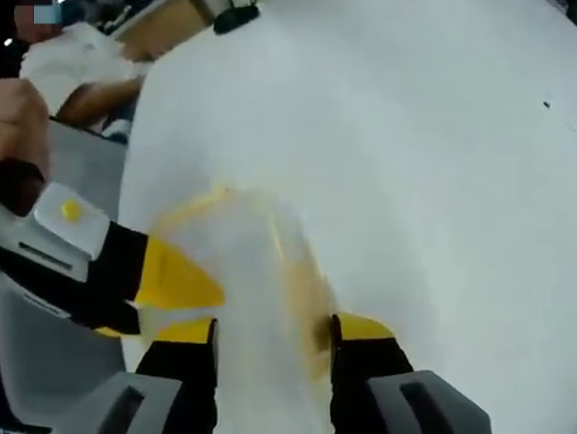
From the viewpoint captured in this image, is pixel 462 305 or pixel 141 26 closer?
pixel 462 305

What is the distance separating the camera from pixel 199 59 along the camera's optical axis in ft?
1.221

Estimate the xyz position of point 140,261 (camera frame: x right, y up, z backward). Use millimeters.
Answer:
(-55, -18, -80)

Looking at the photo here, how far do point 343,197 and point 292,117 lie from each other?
0.109 metres

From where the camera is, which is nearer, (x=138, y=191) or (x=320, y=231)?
(x=320, y=231)

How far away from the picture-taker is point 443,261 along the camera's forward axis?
16.4 centimetres

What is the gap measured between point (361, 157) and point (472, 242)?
0.409 feet

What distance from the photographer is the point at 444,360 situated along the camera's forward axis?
139 mm

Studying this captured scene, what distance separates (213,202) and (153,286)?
169mm

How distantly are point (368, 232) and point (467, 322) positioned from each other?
0.372 feet

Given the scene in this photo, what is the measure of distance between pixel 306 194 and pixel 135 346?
0.836 ft

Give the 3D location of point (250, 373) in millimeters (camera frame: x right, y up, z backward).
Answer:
(-29, -133, -179)

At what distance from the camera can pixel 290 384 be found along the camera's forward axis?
168 mm

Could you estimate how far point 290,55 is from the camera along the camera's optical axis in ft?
0.961

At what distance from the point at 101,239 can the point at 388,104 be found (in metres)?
0.259

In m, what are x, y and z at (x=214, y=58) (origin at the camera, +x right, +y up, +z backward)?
(-0.125, 0.275, -0.354)

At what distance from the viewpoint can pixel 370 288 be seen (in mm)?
177

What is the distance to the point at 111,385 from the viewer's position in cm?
3.8

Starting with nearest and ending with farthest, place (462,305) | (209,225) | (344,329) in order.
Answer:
(344,329), (462,305), (209,225)

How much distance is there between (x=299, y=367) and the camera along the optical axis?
17.1 cm

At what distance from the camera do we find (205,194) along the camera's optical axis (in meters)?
0.253

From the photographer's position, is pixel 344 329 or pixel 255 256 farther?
pixel 255 256

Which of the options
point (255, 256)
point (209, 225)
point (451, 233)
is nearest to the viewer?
point (451, 233)
